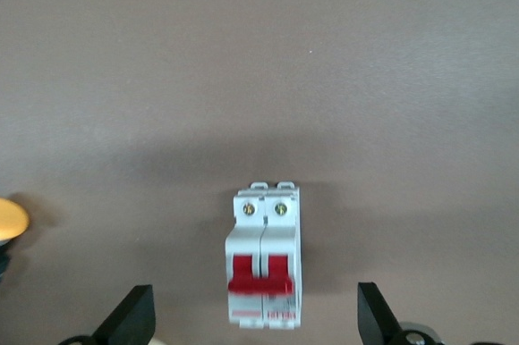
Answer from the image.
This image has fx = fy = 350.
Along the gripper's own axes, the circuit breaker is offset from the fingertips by 0.4 cm to the right, 0.7 cm up and 1.2 cm forward.
